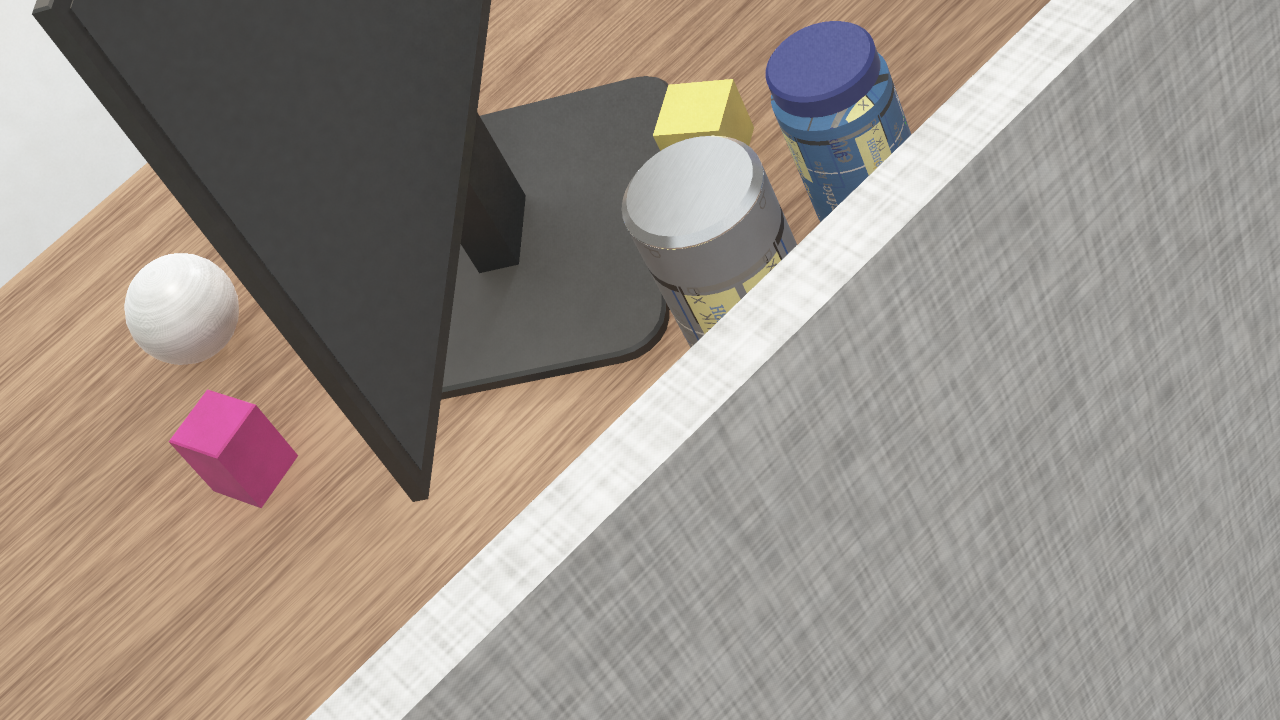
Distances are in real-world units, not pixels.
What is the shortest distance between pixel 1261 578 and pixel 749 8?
0.585 meters

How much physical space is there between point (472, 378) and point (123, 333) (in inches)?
10.87

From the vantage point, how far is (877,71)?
0.960 metres

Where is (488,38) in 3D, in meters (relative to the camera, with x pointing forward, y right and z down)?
(1.258, -0.100, -0.212)

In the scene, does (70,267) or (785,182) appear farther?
(70,267)

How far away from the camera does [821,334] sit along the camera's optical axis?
0.473 metres

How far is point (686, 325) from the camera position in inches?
38.74

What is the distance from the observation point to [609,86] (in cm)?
116.9

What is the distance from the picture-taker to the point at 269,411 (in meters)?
1.112

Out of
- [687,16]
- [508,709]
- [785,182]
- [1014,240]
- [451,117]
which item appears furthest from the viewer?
[687,16]

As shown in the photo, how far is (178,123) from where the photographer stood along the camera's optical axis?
734 mm

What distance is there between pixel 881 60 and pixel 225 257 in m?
0.375

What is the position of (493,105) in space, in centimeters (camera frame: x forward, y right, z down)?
(121.3, -9.3, -16.2)

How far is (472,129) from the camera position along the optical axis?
3.420ft

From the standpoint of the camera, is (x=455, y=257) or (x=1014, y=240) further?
(x=455, y=257)

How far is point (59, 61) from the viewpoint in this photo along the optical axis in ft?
4.775

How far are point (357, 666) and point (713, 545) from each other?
528mm
